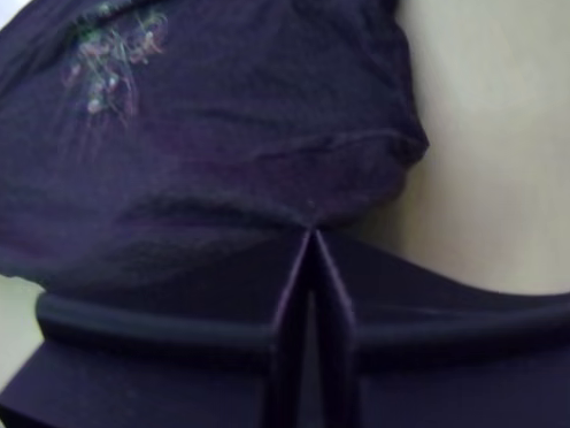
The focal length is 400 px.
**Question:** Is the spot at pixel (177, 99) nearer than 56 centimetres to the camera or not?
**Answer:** yes

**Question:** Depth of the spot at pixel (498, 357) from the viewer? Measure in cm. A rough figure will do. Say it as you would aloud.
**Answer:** four centimetres

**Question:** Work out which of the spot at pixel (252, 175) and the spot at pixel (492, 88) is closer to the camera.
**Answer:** the spot at pixel (492, 88)

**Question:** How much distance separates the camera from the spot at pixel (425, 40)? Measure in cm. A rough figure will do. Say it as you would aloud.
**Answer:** twenty centimetres

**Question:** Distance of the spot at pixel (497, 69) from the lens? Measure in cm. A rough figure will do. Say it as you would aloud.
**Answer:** eighteen centimetres

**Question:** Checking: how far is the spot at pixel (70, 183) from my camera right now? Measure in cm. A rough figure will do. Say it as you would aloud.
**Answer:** thirty-three centimetres

